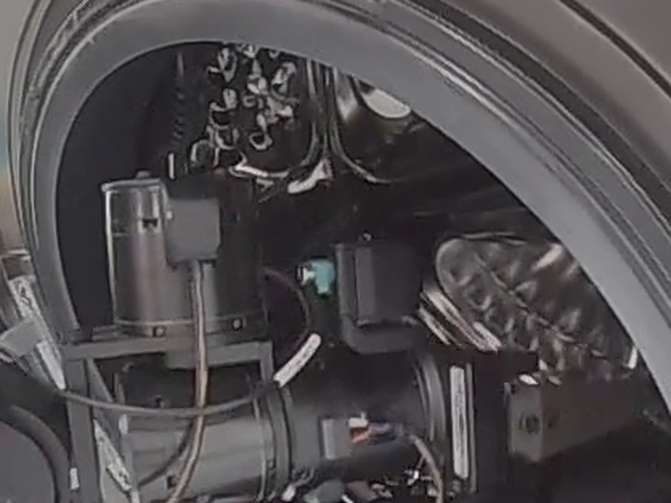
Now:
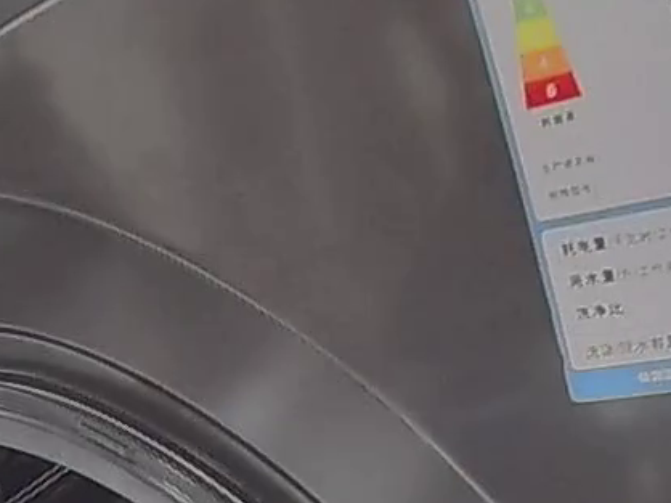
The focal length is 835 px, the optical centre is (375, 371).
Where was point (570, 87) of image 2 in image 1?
out of view
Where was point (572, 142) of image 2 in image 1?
out of view
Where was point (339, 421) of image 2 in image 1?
out of view
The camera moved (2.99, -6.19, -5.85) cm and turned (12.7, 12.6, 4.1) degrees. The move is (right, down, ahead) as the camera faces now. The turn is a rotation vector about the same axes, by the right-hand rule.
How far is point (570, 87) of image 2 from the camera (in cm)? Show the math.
Match in image 1: out of view, so can't triangulate
Estimated depth ≈ 14.2 cm
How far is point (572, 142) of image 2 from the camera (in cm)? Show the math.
Match in image 1: out of view, so can't triangulate
Estimated depth ≈ 14.6 cm
